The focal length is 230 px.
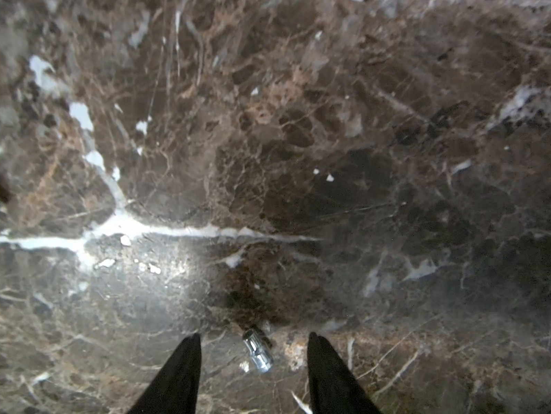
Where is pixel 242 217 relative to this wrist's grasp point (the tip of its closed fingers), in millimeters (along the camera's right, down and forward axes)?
(-7, -47, 22)

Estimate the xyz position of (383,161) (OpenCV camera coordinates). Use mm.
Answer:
(53, -21, 122)

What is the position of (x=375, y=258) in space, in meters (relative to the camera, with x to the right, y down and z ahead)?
(0.052, 0.026, 0.128)

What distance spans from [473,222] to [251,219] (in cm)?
11.6

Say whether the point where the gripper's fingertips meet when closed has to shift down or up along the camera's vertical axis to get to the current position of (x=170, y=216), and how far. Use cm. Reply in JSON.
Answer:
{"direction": "up", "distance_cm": 4.8}

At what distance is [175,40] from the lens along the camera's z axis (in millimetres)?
101

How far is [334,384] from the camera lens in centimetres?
6.8

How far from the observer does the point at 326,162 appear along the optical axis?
0.387ft

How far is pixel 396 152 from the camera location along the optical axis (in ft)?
0.400

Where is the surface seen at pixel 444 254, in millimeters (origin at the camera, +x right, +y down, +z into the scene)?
(89, 24, 133)

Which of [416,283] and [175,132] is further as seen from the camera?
[416,283]

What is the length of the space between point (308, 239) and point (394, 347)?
0.079 meters

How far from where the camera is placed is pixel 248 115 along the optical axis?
11.0 centimetres

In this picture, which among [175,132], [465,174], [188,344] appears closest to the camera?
[188,344]

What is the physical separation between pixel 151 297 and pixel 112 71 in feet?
0.336

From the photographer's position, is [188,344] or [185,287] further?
[185,287]

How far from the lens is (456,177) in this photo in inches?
5.04

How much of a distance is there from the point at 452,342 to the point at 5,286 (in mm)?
242

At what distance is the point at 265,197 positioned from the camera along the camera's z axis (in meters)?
0.116

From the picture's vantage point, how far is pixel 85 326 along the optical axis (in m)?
0.111

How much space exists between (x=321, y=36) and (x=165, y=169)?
0.092 metres

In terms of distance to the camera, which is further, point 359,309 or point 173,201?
point 359,309

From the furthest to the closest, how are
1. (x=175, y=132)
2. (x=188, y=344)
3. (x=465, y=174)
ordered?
(x=465, y=174) > (x=175, y=132) > (x=188, y=344)

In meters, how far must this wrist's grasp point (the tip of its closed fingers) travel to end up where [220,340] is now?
0.038

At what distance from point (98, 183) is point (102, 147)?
0.052ft

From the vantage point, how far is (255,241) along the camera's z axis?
118 millimetres

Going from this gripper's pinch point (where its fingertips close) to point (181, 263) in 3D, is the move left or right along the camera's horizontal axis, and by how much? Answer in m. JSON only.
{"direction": "left", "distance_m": 0.039}
